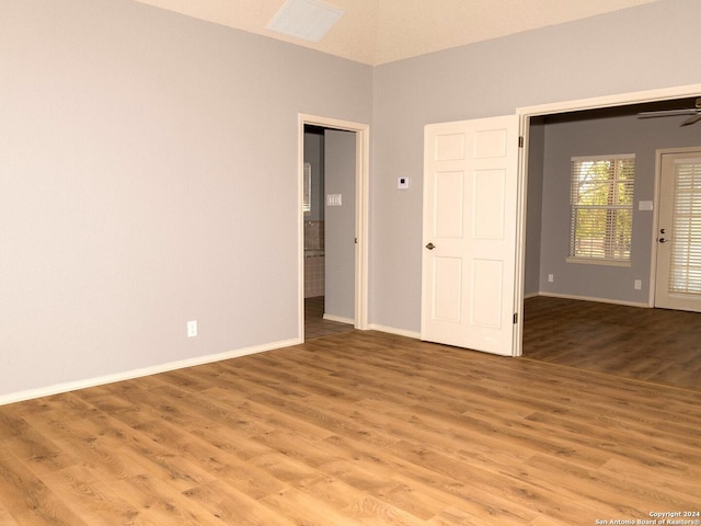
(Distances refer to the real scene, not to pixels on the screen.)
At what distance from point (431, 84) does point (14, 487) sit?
4.57m

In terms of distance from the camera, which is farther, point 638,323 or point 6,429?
point 638,323

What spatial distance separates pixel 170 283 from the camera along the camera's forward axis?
4504 mm

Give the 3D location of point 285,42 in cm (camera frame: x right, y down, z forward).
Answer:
(-58, -196, 511)

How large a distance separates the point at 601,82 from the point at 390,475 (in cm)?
340

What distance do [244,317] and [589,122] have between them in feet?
19.6

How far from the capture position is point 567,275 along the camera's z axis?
863 centimetres

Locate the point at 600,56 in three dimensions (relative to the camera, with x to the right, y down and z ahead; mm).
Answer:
(1918, -1583, 4406)

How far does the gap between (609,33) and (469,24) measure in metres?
1.15

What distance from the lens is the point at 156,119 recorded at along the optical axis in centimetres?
433

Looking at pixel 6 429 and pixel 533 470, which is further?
pixel 6 429

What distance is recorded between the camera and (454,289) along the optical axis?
5348 mm

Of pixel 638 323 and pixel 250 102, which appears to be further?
pixel 638 323

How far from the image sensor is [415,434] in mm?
3266

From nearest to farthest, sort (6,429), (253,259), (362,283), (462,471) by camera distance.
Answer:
(462,471)
(6,429)
(253,259)
(362,283)

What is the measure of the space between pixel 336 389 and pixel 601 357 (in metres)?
2.50

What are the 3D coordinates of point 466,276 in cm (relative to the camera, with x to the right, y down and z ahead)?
(106, 13, 525)

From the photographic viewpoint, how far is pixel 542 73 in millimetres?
4730

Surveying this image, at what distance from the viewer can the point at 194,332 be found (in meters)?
4.69

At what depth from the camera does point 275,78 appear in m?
5.06

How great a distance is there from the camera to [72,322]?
3994 millimetres

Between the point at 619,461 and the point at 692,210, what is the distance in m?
5.69

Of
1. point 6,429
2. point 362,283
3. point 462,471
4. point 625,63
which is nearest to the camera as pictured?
point 462,471
